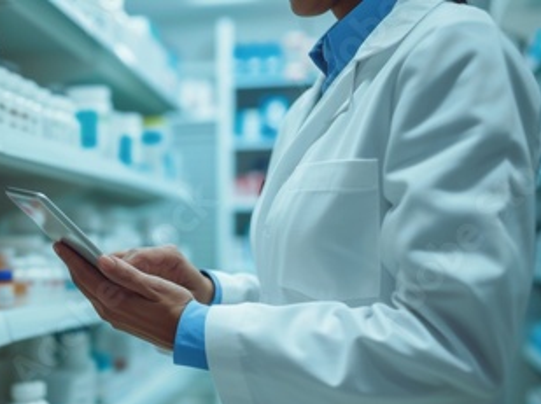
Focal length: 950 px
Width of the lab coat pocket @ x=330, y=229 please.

about 11.7 centimeters

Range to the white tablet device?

about 98.3 centimeters

